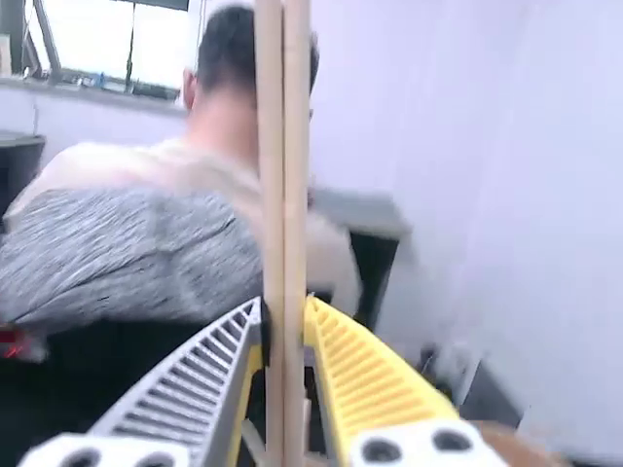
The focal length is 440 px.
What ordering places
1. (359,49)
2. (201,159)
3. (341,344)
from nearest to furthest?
(341,344) → (201,159) → (359,49)

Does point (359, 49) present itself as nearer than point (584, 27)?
No

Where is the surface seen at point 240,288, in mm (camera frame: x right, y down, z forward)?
(-58, 58, 424)

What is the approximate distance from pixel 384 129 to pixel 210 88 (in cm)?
133.2

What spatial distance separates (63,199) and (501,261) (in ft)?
4.521

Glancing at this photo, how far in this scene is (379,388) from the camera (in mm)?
92

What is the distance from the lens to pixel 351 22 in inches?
69.33

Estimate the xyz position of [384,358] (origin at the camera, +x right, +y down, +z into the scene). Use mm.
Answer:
(19, 29, 99)

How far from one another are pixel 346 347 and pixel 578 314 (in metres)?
1.204

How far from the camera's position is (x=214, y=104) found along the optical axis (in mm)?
593

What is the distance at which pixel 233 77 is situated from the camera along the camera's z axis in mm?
582

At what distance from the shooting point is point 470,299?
1.639 m

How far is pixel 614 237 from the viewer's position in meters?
1.011

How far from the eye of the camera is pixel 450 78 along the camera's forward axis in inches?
68.26

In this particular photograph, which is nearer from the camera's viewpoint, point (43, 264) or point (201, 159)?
point (43, 264)

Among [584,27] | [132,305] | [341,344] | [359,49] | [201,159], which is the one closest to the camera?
[341,344]

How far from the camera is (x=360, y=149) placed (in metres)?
1.857

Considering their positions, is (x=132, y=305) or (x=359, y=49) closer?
(x=132, y=305)

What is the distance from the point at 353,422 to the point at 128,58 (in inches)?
88.36

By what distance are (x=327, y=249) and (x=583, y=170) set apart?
0.892 metres

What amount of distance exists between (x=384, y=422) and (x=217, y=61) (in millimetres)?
574

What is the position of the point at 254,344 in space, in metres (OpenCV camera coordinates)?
(-0.012, 0.030, 0.114)

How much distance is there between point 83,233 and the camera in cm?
40.8
